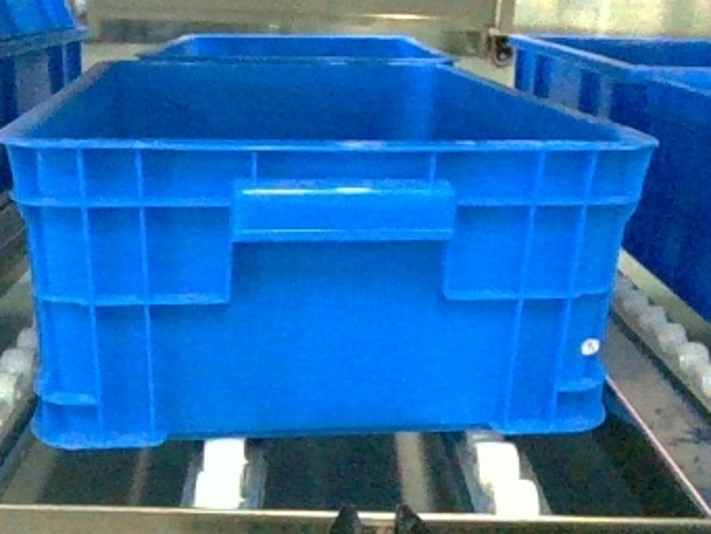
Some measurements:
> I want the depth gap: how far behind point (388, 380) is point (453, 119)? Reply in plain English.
Estimated 29.4 centimeters.
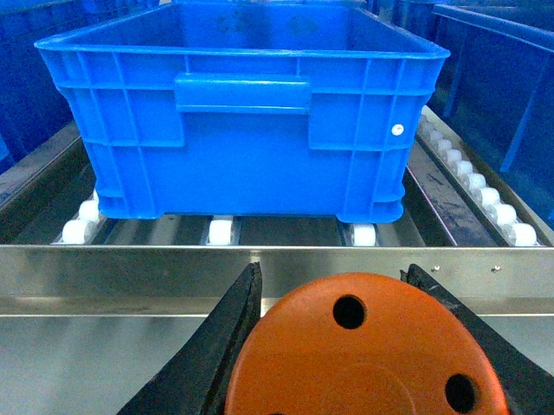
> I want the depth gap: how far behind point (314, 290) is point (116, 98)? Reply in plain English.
Estimated 20.2 centimeters.
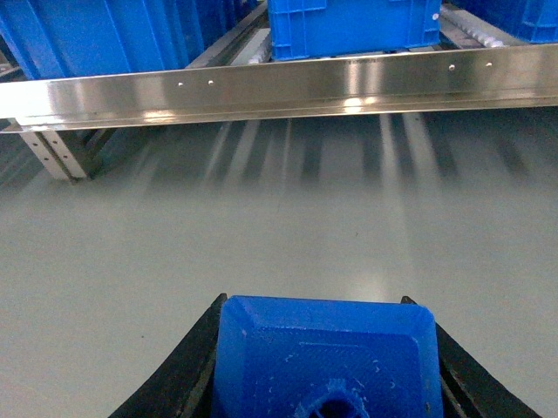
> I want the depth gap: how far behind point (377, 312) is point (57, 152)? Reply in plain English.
Estimated 92.7 centimeters.
